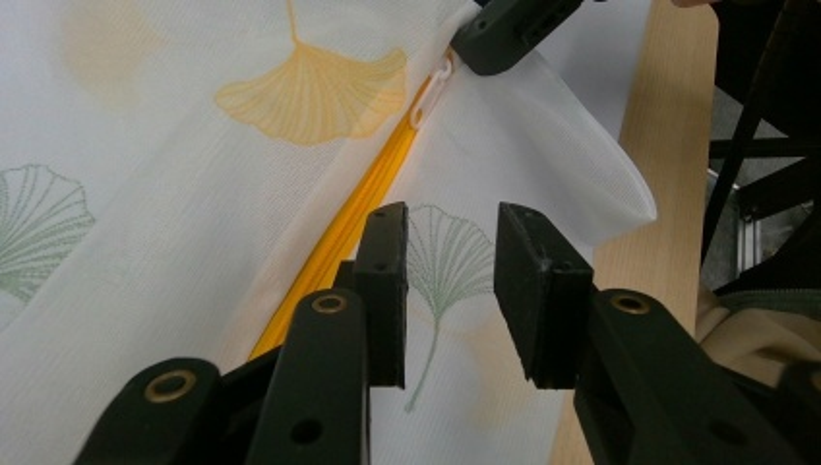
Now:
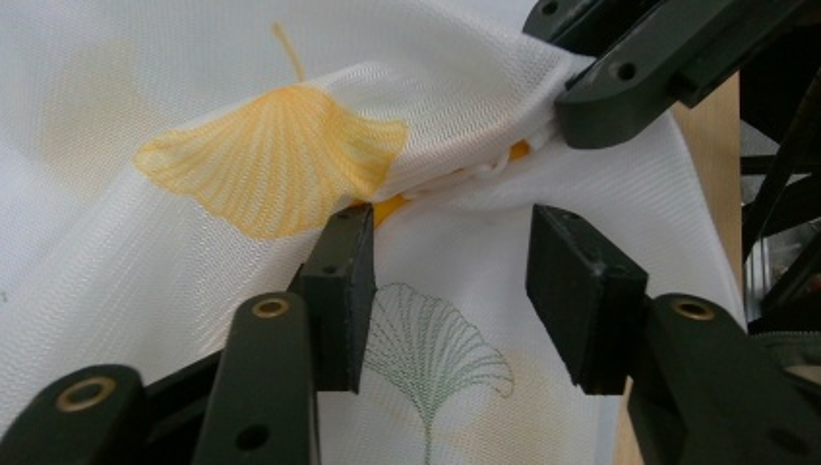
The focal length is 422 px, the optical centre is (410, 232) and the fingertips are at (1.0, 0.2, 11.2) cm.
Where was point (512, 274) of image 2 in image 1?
[493, 190]
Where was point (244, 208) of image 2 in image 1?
[294, 129]
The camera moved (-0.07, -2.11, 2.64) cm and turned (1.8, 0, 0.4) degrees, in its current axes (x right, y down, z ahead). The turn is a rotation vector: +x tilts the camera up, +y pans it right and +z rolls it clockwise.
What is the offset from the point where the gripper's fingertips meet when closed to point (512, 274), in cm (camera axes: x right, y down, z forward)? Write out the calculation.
Match in image 1: (493, 190)
Lens distortion: small
Without the rotation = (493, 190) rotated by (-1.8, 0, -0.4) degrees = (493, 203)
Disparity in y = 203 - 274 = -71 px
Pixels from centre = 203 - 232 = -29 px
Depth = (focal length · move down - pixels from centre · move ahead) / disparity = (422 · (-2.11) - (-29) · 2.64) / (-71) = (-890.42 - (-76.56)) / (-71) = -813.86 / (-71) = 11.5 cm
Right of the camera = (x - centre x) · depth / focal length = (512 - 410) · 11.5 / 422 = 2.8 cm
Down from the camera = (y - centre y) · depth / focal length = (274 - 232) · 11.5 / 422 = 1.1 cm
Offset = (right, down, depth) - fingertips = (2.8, 1.1, 11.5) - (1.0, 0.2, 11.2) = (1.8, 0.9, 0.3) cm
If I closed now, would that point be between the fingertips? yes
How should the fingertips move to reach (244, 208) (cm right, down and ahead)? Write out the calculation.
Match in image 1: (294, 129)
Lens distortion: small
Without the rotation = (294, 129) rotated by (-1.8, 0, -0.4) degrees = (294, 144)
Disparity in y = 144 - 208 = -64 px
Pixels from centre = 144 - 232 = -88 px
Depth = (focal length · move down - pixels from centre · move ahead) / disparity = (422 · (-2.11) - (-88) · 2.64) / (-64) = (-890.42 - (-232.32)) / (-64) = -658.1 / (-64) = 10.3 cm
Right of the camera = (x - centre x) · depth / focal length = (244 - 410) · 10.3 / 422 = -4.1 cm
Down from the camera = (y - centre y) · depth / focal length = (208 - 232) · 10.3 / 422 = -0.6 cm
Offset = (right, down, depth) - fingertips = (-4.1, -0.6, 10.3) - (1.0, 0.2, 11.2) = (-5.1, -0.8, -0.9) cm
If I closed now, would that point be between the fingertips? no
